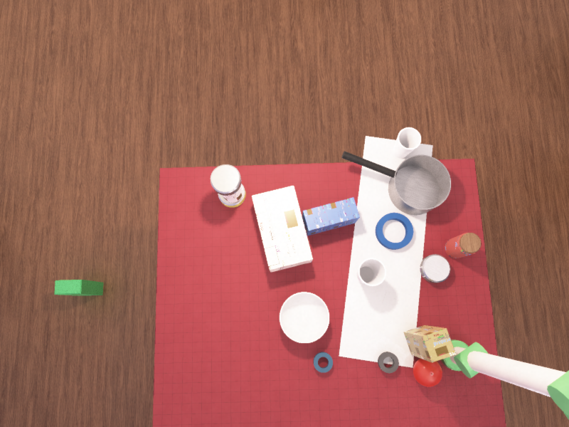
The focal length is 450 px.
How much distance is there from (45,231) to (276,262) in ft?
5.401

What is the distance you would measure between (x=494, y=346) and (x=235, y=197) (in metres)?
0.892

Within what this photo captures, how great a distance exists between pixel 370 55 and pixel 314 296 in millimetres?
1738

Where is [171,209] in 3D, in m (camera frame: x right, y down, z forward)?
(-0.362, -0.012, 1.446)

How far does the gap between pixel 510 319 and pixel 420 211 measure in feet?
4.211

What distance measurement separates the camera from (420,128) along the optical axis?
249.4cm

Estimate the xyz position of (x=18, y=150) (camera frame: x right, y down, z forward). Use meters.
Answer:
(-1.463, -0.346, 2.492)

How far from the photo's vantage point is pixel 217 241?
142.4 cm

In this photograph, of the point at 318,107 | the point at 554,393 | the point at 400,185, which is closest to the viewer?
the point at 554,393

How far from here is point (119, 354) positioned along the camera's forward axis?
2269 mm

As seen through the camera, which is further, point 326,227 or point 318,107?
point 318,107

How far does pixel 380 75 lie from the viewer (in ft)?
8.400

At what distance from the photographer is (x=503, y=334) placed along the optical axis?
2.270 m

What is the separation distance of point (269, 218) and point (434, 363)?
2.059ft

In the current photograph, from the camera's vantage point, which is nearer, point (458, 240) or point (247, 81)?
point (458, 240)

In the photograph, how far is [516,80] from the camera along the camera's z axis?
2545 millimetres

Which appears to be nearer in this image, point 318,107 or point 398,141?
point 398,141

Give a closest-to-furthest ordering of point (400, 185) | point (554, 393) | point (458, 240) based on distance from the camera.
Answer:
point (554, 393) < point (458, 240) < point (400, 185)

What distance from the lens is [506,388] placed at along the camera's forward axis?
7.276ft

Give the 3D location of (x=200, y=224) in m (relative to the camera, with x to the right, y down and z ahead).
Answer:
(-0.267, 0.035, 1.436)

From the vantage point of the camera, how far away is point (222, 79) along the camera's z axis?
8.415 ft

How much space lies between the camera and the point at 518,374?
3.021ft

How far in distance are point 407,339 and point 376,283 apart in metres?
0.200
